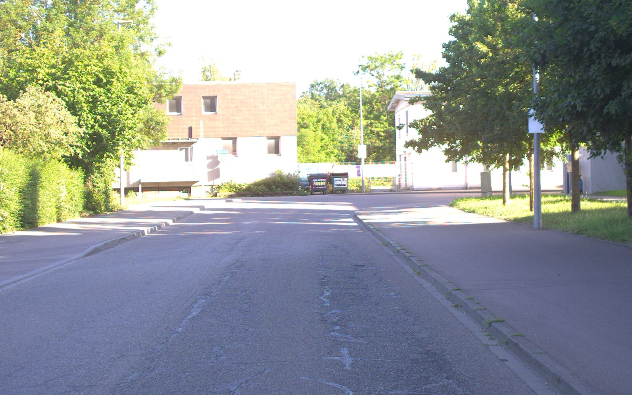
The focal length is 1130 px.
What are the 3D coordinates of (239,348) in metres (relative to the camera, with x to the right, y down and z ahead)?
(-0.68, 1.40, 10.26)

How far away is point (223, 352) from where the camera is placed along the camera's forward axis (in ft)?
32.8

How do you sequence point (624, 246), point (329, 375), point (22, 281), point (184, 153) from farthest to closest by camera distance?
point (184, 153) > point (624, 246) > point (22, 281) > point (329, 375)

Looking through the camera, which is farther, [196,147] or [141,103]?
[196,147]

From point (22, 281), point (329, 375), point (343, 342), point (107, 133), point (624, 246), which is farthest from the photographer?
point (107, 133)

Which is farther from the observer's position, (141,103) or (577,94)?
(141,103)

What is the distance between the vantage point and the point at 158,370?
9.22 metres

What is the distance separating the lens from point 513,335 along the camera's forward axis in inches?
412

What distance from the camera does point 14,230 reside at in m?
31.6

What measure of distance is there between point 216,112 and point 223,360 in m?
66.9

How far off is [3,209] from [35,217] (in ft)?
8.98

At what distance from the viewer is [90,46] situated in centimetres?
5286

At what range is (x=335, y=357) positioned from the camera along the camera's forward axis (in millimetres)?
9771

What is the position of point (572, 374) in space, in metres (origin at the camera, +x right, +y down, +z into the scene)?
(1.92, 1.33, 8.35)

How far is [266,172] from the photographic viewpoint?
76069 mm

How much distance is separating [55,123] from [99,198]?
37.3 feet

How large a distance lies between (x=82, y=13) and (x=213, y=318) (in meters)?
45.0

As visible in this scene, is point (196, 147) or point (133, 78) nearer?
point (133, 78)

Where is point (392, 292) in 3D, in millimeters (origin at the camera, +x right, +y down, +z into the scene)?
(1066, 1333, 15285)

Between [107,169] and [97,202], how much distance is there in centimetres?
137

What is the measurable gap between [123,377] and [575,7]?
11190mm

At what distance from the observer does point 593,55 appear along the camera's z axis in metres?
18.3

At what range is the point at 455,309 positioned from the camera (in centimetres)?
1328
